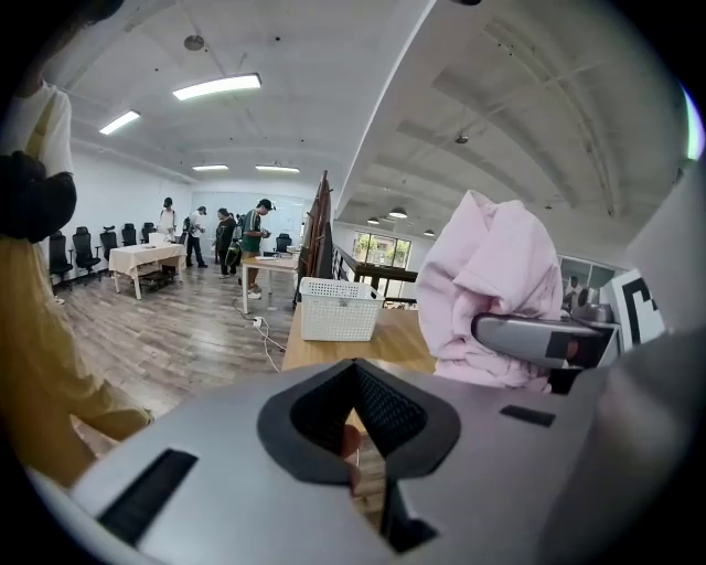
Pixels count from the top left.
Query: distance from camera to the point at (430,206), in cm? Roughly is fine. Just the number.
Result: 572
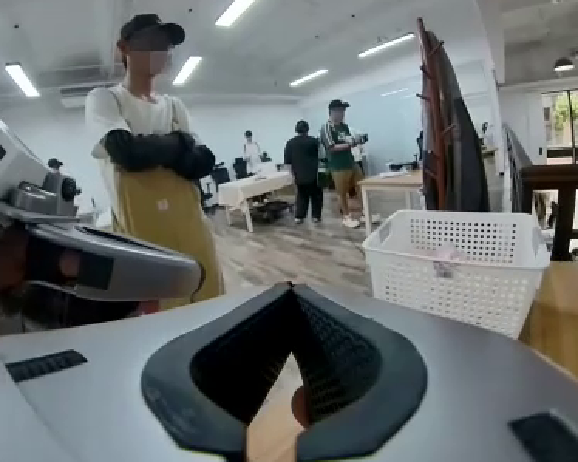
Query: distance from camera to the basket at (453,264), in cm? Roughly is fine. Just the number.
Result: 35
